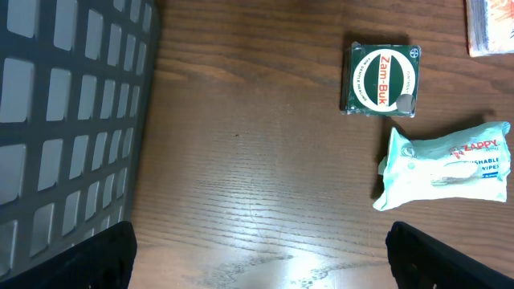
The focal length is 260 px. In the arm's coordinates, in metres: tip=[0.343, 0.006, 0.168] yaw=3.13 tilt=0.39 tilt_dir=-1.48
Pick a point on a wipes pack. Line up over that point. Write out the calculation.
Wipes pack: at (454, 165)
Going straight down, the gripper lands at: (265, 165)
Error right in the picture ≈ 0.166 m
Error up in the picture ≈ 0.008 m
Picture right, in the arm's axes = (cos(yaw), sin(yaw)) = (cos(3.13), sin(3.13)) = (-1.000, 0.012)
Picture up, in the arm's axes = (-sin(yaw), cos(yaw)) = (-0.012, -1.000)
Move = error right · picture right + error up · picture up = 0.166 · (-1.000, 0.012) + 0.008 · (-0.012, -1.000) = (-0.166, -0.006) m
Goal = tip + move = (0.343, 0.006) + (-0.166, -0.006) = (0.177, 0.000) m
Length of the move = √((-0.166)² + (-0.006)²) = 0.166 m
Lined up before moving (within 0.02 m)? 0.166 ≥ 0.02, so no
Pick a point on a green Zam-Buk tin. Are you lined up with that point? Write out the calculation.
Green Zam-Buk tin: at (381, 73)
Going straight down, the gripper lands at: (265, 165)
Error right in the picture ≈ 0.104 m
Error up in the picture ≈ 0.089 m
Picture right, in the arm's axes = (cos(yaw), sin(yaw)) = (cos(3.13), sin(3.13)) = (-1.000, 0.012)
Picture up, in the arm's axes = (-sin(yaw), cos(yaw)) = (-0.012, -1.000)
Move = error right · picture right + error up · picture up = 0.104 · (-1.000, 0.012) + 0.089 · (-0.012, -1.000) = (-0.105, -0.088) m
Goal = tip + move = (0.343, 0.006) + (-0.105, -0.088) = (0.238, -0.082) m
Length of the move = √((-0.105)² + (-0.088)²) = 0.137 m
Lined up (within 0.02 m)? 0.137 ≥ 0.02, so no
